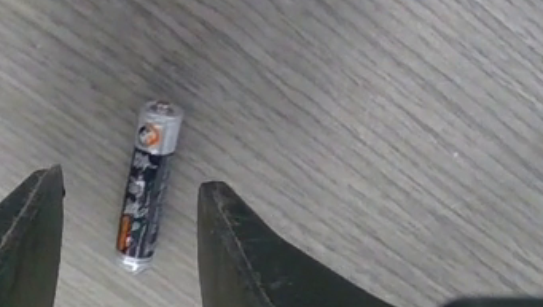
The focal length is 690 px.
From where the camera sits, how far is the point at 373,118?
0.546 feet

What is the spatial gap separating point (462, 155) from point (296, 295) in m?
0.097

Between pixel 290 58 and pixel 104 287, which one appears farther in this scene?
pixel 104 287

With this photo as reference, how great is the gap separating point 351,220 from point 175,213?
4.3 centimetres

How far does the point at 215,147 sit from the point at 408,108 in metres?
0.045

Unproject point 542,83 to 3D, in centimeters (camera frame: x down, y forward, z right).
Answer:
(-1.6, 16.7, 5.9)

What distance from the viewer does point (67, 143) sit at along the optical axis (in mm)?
162

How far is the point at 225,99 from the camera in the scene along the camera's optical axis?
0.162m

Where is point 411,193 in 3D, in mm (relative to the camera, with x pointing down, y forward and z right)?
(9, 175, 32)

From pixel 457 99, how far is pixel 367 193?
3.0cm

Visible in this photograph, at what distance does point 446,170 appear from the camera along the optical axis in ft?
0.569

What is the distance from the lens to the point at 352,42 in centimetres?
15.9

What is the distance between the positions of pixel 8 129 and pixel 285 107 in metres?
0.067

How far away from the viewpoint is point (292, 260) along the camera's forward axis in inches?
3.92

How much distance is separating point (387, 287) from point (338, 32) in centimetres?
6.8

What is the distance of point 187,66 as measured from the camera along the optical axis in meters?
0.158

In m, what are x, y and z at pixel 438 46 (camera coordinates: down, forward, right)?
(-0.024, 0.161, 0.036)

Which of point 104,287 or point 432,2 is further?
point 104,287

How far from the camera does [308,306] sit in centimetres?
8.2

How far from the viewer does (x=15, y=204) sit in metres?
0.116
